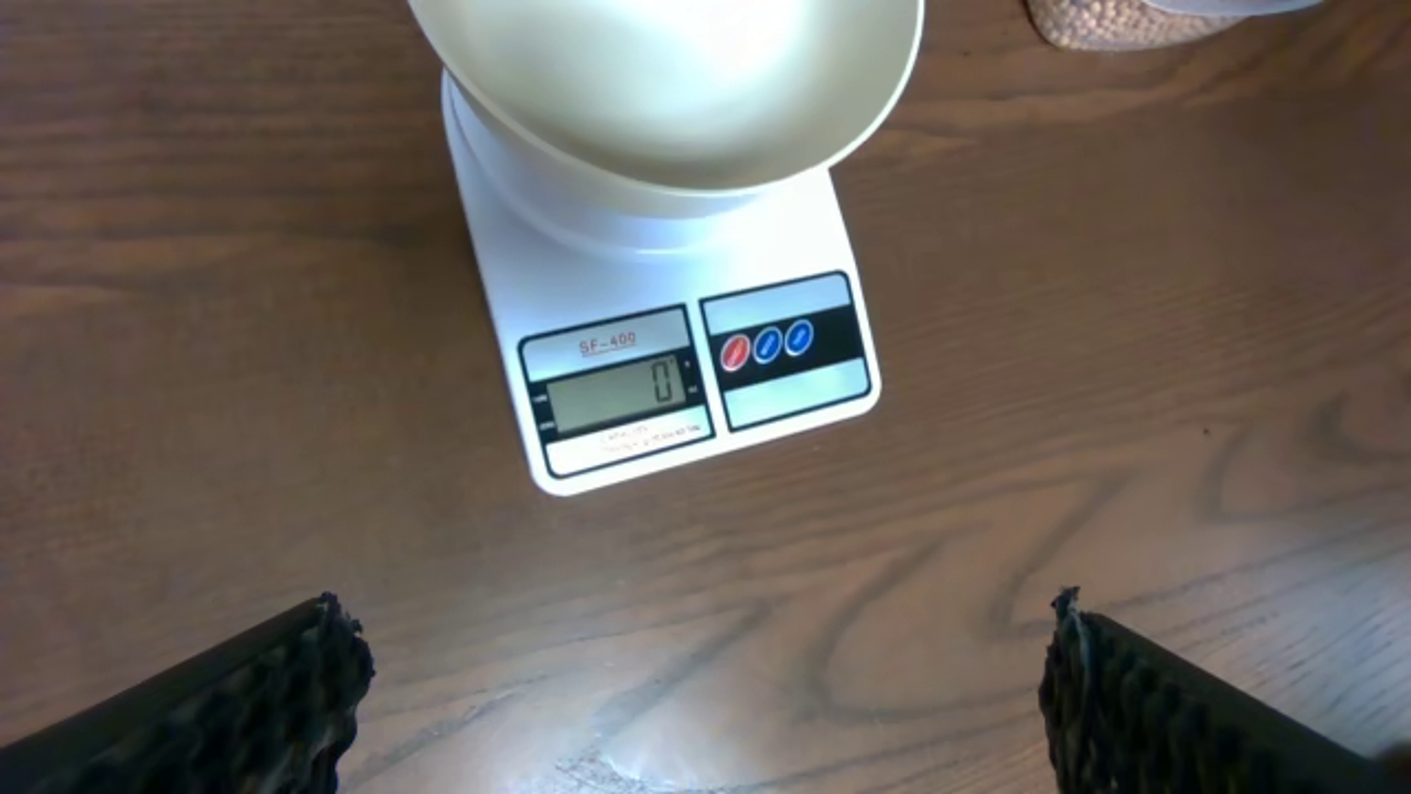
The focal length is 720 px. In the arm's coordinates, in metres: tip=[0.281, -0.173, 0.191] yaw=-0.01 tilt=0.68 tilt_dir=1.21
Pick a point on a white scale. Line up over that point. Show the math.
White scale: pixel (688, 353)
Spot straight below the gripper: (574, 565)
Gap right in the image ≈ 0.040 m
Gap up in the image ≈ 0.083 m
Image right, in the arm's axes = (cos(yaw), sin(yaw)) = (cos(-0.01), sin(-0.01)) = (1.000, -0.010)
Image up, in the arm's axes = (-sin(yaw), cos(yaw)) = (0.010, 1.000)
Move = gap right × image right + gap up × image up = 0.040 × (1.000, -0.010) + 0.083 × (0.010, 1.000) = (0.041, 0.083) m
Goal = tip + move = (0.281, -0.173) + (0.041, 0.083) = (0.322, -0.090) m
Length of the move = √(0.041² + 0.083²) = 0.093 m
Lined up before moving (within 0.02 m)? 0.093 ≥ 0.02, so no
